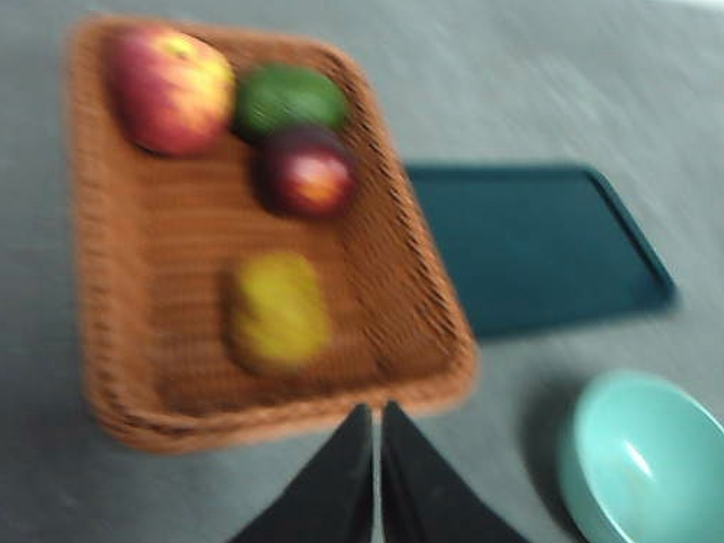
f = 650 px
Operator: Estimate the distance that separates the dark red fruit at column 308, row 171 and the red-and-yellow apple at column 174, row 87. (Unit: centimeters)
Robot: 9.2cm
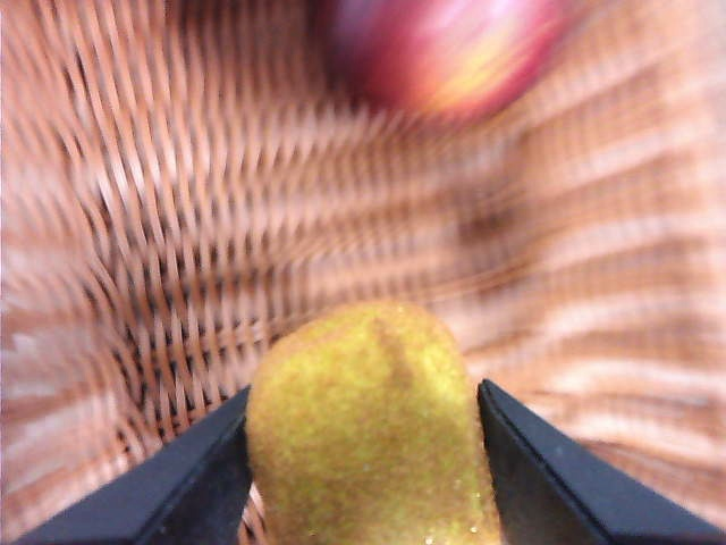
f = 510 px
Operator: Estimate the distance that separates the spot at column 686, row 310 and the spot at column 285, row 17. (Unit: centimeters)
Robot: 13.9cm
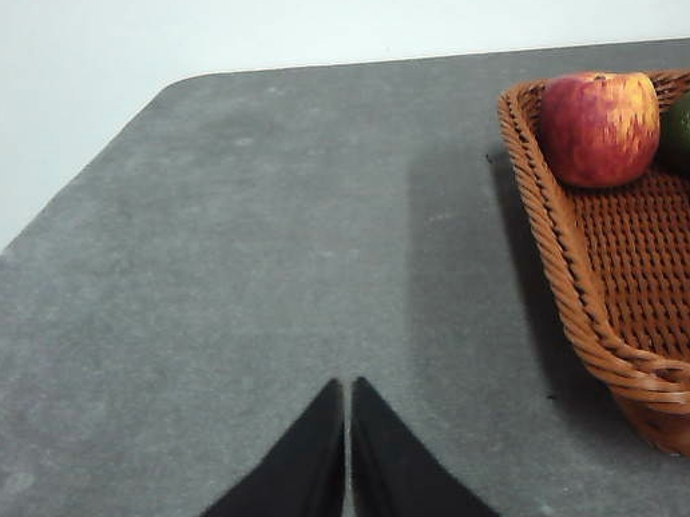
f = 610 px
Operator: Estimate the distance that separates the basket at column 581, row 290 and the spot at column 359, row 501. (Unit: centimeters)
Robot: 15.1cm
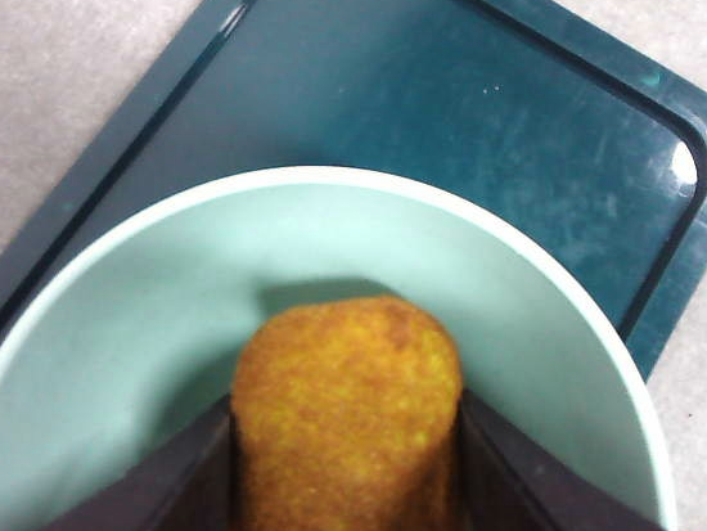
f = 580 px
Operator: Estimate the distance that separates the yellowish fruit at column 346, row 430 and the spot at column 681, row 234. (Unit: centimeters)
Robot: 12.0cm
